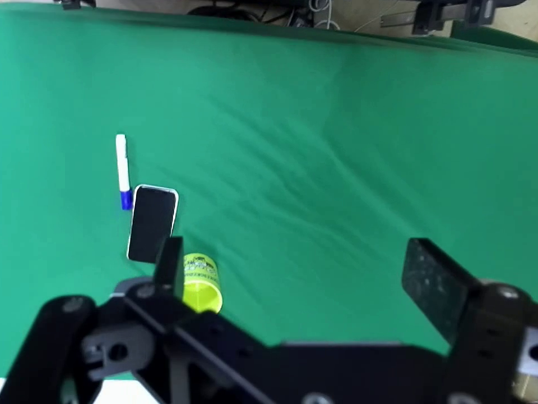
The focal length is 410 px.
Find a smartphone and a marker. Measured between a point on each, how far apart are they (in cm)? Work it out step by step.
Smartphone: at (156, 198), depth ≈ 71.3 cm
Marker: at (124, 180), depth ≈ 69.4 cm
Gap in the image plane ≈ 6.0 cm
Depth gap = 71.3 − 69.4 = 1.9 cm
Straight-line distance = √(gap in the image plane² + depth gap²) = √(6.0² + 1.9²) = 6.3 cm
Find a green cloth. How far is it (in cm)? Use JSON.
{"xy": [338, 143], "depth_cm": 70.7}
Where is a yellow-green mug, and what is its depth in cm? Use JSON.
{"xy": [201, 293], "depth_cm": 75.0}
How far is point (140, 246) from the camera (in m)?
0.746
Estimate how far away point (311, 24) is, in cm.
132.5
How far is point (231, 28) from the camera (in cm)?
62.8
